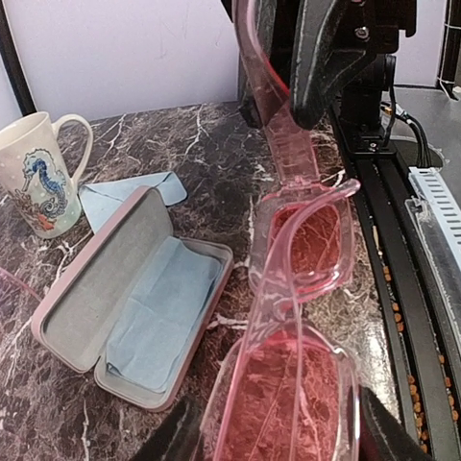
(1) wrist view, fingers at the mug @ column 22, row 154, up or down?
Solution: Move up in the image.
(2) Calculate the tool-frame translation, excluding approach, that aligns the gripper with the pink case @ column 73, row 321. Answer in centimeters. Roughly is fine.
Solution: Shift 14 centimetres left and 5 centimetres down.
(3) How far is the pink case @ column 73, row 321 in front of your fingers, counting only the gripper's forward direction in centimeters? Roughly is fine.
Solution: 10 centimetres or so.
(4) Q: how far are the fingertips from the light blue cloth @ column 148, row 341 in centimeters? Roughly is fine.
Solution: The light blue cloth @ column 148, row 341 is 19 centimetres away.
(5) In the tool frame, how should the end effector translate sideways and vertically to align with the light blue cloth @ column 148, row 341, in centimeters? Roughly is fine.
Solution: Move 10 centimetres left and 10 centimetres down.
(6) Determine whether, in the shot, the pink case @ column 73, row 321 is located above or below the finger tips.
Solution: The pink case @ column 73, row 321 appears above the finger tips in the shot.
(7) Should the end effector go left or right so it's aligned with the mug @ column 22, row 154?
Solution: Left!
